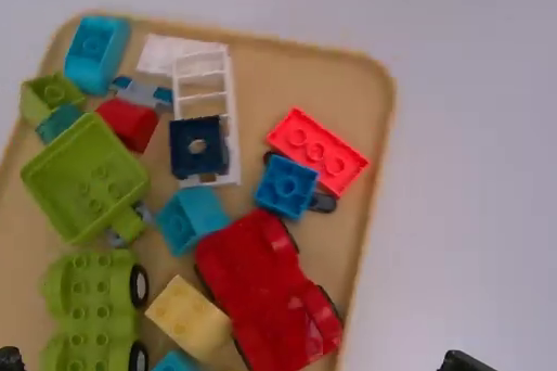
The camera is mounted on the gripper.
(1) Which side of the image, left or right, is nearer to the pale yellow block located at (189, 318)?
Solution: left
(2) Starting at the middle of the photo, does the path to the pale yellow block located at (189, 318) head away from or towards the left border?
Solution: towards
